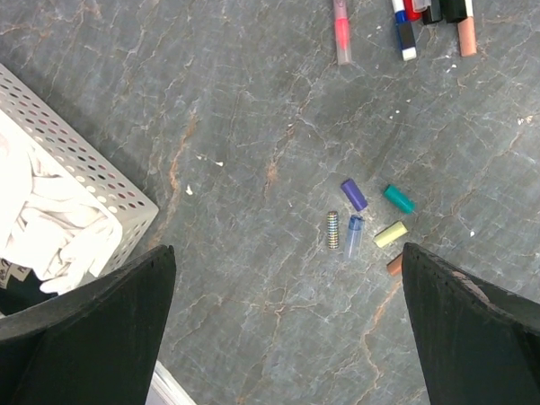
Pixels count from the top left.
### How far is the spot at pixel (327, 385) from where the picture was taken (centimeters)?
approx. 41.8 cm

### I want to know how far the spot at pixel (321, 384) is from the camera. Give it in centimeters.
approx. 41.9 cm

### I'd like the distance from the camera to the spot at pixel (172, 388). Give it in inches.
approx. 18.8 in

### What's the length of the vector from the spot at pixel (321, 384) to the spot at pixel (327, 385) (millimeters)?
approx. 7 mm

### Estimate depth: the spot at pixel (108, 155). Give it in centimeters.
approx. 45.1 cm

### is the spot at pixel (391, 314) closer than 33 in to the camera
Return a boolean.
true

